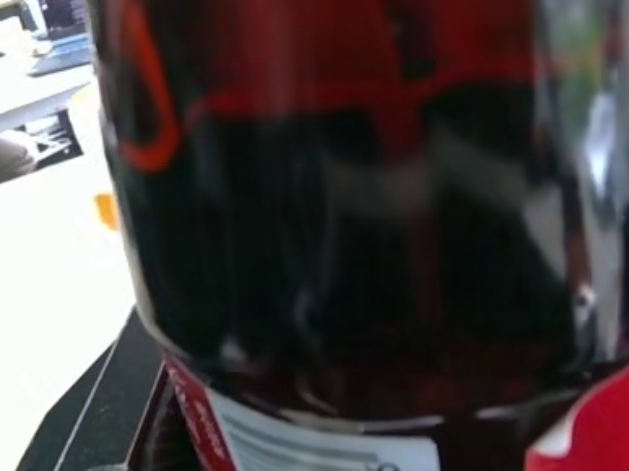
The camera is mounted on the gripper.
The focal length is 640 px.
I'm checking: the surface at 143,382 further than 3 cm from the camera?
yes
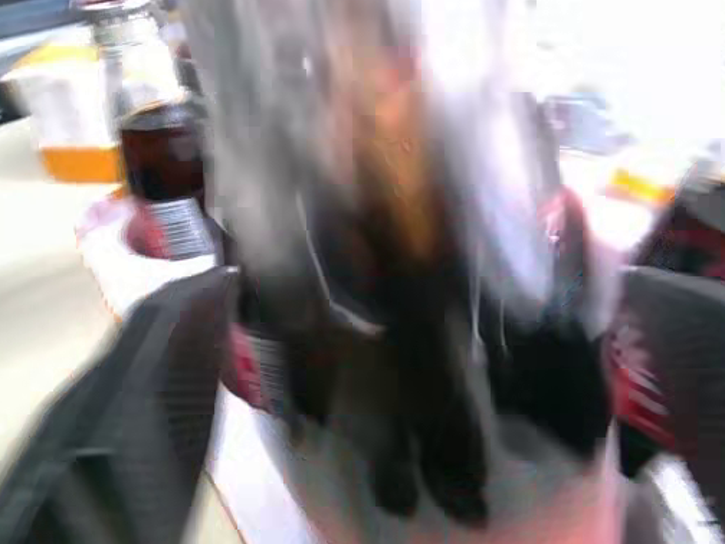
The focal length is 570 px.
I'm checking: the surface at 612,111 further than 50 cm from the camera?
no
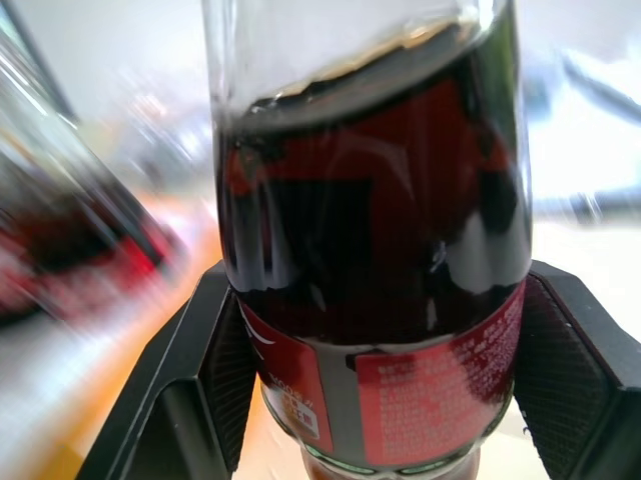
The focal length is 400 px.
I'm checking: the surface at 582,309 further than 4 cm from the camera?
yes
